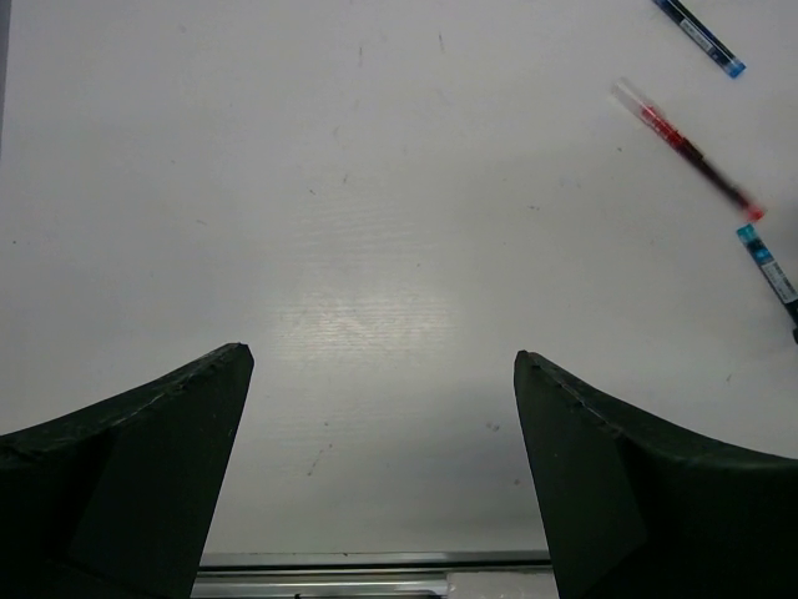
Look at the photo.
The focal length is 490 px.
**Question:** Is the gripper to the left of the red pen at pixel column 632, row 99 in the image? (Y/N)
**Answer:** Y

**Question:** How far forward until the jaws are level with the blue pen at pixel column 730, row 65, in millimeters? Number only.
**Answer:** 281

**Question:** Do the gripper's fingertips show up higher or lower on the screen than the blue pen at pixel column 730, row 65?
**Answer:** lower

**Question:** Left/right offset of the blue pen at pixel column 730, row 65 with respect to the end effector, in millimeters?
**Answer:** 246 to the right

